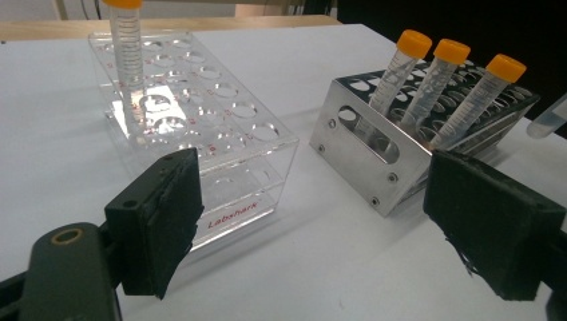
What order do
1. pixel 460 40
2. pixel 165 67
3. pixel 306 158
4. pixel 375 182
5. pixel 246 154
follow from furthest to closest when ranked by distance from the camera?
pixel 460 40
pixel 306 158
pixel 375 182
pixel 165 67
pixel 246 154

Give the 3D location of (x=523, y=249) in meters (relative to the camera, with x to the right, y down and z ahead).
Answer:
(0.054, 0.020, 0.065)

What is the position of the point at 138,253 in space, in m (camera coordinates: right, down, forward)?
(-0.033, 0.021, 0.065)

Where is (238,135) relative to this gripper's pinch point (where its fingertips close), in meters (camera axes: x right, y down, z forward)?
(-0.036, -0.016, 0.058)

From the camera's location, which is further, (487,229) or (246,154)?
(246,154)

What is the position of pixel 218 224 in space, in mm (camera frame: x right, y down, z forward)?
(-41, 41, 186)

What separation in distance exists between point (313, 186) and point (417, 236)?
94mm

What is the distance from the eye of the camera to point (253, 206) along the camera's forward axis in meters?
0.199

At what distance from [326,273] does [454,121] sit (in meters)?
0.156

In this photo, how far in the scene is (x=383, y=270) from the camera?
0.207 meters

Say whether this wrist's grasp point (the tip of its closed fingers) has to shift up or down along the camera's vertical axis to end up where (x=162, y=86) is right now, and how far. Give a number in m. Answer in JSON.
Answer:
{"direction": "up", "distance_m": 0.050}

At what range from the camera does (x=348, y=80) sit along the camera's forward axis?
246 millimetres

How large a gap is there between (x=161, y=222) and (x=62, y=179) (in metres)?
0.182

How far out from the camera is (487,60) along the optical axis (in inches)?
37.78

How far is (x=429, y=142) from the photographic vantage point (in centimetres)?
20.6

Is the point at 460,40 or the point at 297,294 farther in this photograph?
the point at 460,40

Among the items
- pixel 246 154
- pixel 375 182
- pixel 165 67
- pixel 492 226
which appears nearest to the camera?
pixel 492 226

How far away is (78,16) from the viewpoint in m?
1.278

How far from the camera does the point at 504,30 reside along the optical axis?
2.945ft

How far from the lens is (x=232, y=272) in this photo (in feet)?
0.599

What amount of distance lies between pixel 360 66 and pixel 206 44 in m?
0.237

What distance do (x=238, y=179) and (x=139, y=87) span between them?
0.085 metres

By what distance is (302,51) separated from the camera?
17.89 inches

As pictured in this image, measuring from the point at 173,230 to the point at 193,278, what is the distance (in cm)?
11.4

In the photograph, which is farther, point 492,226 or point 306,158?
point 306,158

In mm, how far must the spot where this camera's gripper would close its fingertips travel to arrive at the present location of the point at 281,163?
76

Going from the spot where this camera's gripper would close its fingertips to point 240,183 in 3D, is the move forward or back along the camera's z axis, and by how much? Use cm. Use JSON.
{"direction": "forward", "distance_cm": 6.4}
